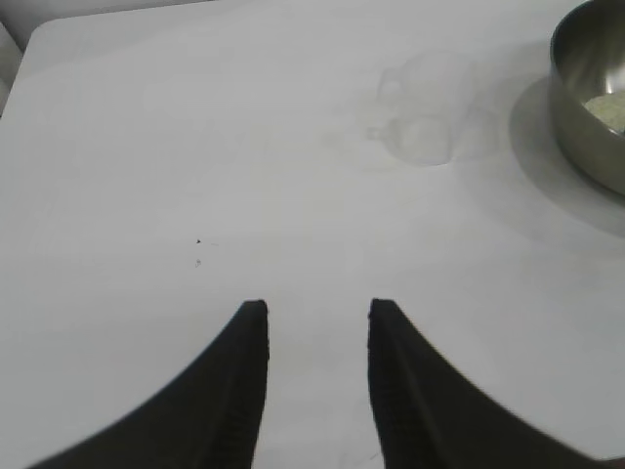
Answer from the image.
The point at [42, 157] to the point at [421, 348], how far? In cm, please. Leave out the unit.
49.7
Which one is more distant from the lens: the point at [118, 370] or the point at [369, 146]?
point at [369, 146]
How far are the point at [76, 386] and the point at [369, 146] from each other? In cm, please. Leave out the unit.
31.9
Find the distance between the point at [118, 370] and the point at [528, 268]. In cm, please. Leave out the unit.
32.4
